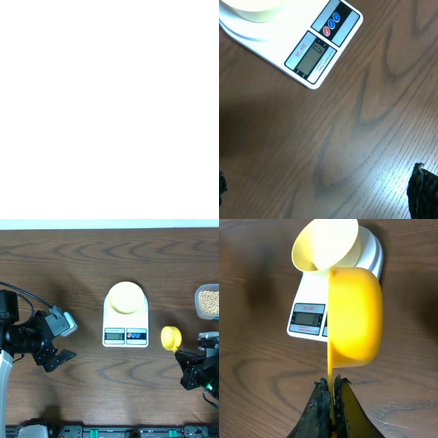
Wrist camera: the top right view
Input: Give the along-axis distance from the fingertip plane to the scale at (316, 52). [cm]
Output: 23.9 cm
